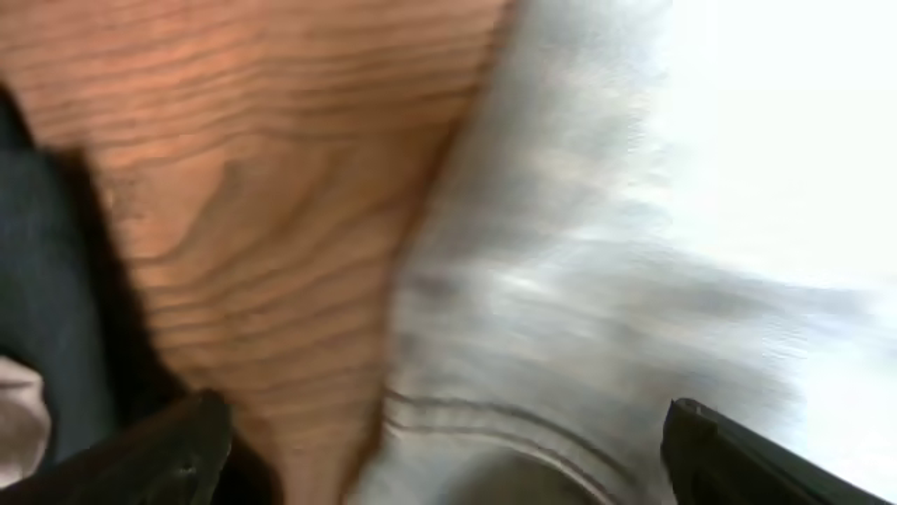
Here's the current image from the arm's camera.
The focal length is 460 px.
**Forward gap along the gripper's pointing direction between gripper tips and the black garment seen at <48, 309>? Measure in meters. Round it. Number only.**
0.03

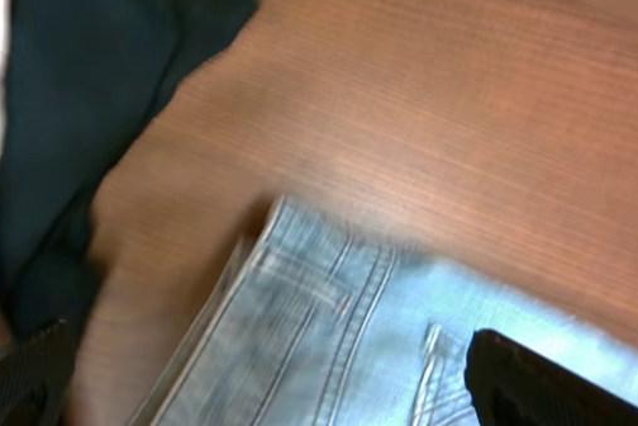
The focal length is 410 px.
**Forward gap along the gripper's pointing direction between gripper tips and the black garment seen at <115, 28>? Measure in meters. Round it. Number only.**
0.15

